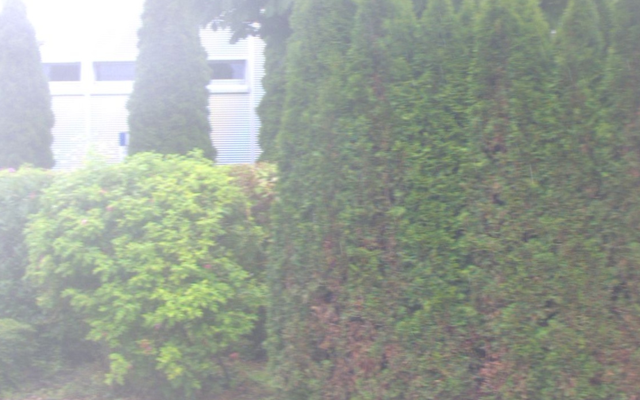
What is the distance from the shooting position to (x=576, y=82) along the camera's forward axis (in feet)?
40.9

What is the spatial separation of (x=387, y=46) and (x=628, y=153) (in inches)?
67.7

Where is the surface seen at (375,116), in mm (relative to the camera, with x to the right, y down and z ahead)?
(360, -539, 12814)

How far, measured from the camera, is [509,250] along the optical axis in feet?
41.1

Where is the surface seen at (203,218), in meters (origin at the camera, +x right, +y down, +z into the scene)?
(-0.80, 0.13, 13.43)

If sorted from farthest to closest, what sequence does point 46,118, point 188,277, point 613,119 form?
point 46,118
point 188,277
point 613,119

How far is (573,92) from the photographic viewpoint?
489 inches

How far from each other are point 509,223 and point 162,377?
2.65 meters

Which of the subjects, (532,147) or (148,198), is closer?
(532,147)

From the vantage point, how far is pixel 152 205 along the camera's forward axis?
13492 mm

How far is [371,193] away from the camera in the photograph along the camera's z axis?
12.8m

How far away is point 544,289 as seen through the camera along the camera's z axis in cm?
1248

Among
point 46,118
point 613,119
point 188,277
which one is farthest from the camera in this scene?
point 46,118

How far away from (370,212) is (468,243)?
67 cm

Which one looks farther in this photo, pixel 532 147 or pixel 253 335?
pixel 253 335

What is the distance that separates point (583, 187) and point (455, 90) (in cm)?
106

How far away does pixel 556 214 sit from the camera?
12.5 meters

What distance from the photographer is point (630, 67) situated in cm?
1231

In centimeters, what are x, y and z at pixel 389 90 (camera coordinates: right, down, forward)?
(45, -71, 1281)

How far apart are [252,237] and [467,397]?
2.04m

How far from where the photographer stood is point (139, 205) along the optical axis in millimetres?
13472

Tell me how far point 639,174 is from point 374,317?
1.95 metres
